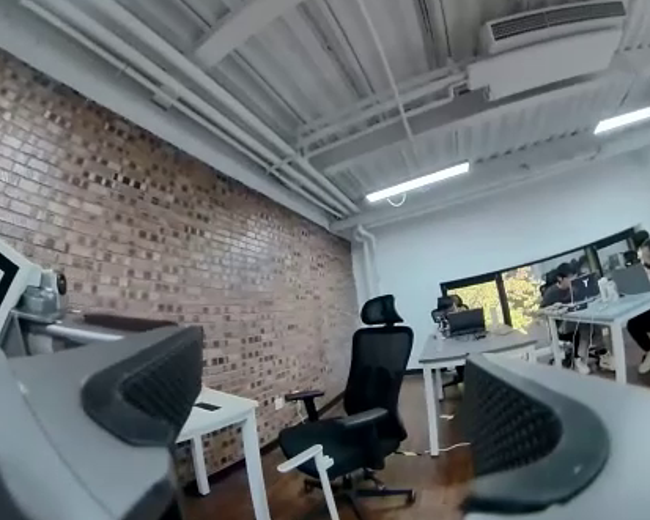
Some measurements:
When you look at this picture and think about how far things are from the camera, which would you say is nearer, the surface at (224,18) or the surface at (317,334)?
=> the surface at (224,18)
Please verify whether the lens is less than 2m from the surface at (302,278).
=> nope
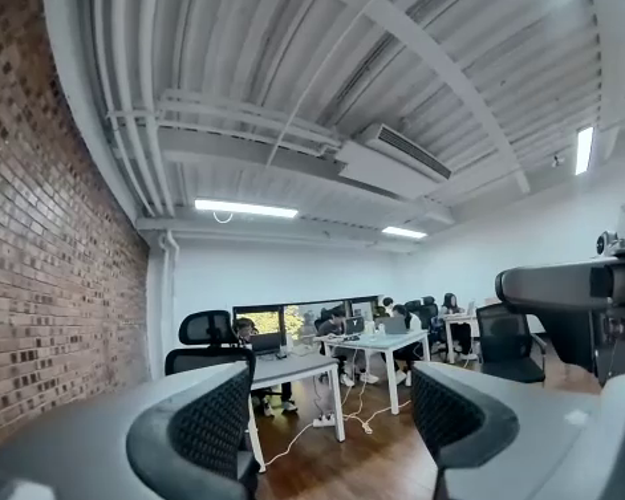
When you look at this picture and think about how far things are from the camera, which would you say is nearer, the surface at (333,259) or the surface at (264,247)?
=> the surface at (264,247)
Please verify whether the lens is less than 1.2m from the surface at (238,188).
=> nope
